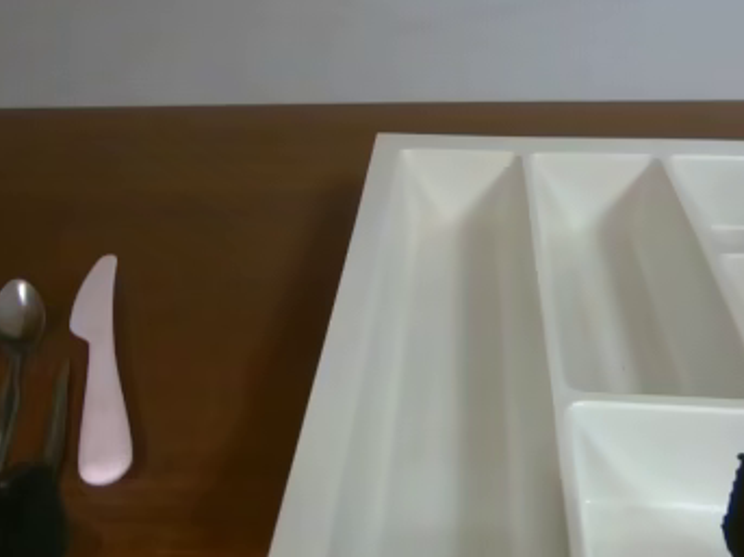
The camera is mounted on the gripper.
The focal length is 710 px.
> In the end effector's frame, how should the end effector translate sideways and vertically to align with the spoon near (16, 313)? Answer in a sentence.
To center the spoon near (16, 313) on the tool axis, the gripper moves 20 cm left and 12 cm down.
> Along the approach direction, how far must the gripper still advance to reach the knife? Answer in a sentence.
The forward offset of the knife from the gripper's fingertips along the approach axis is 16 cm.
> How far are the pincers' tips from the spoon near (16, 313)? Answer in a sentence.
The gap between the jaw tips and the spoon near (16, 313) is about 34 cm.
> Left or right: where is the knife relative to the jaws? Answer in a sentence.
In this image, the knife sits on the gripper's left.
